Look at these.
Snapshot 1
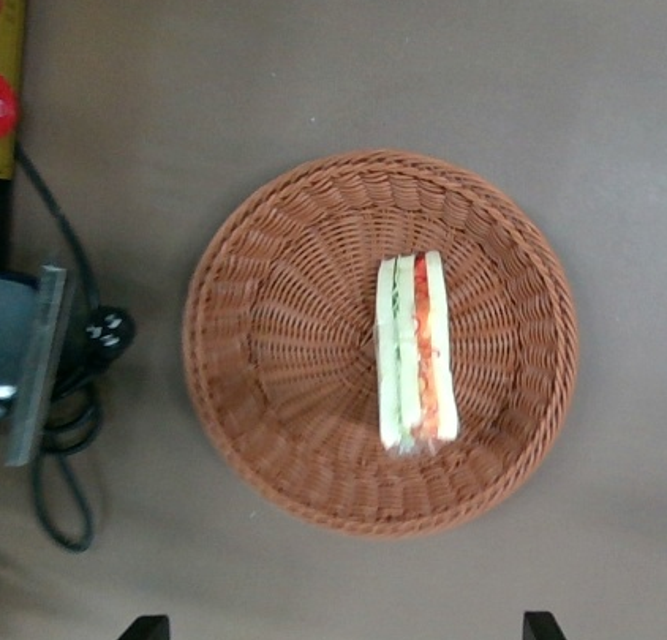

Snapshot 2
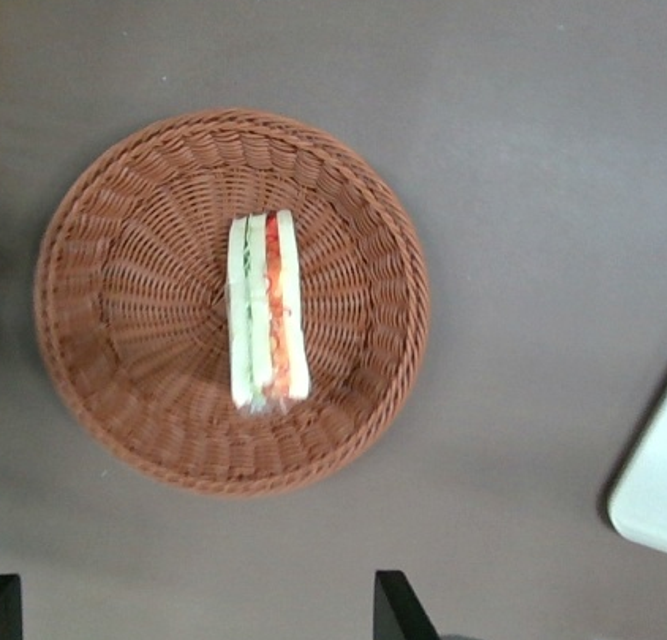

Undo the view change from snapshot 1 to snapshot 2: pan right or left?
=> Left
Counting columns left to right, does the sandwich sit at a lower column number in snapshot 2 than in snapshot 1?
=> Yes
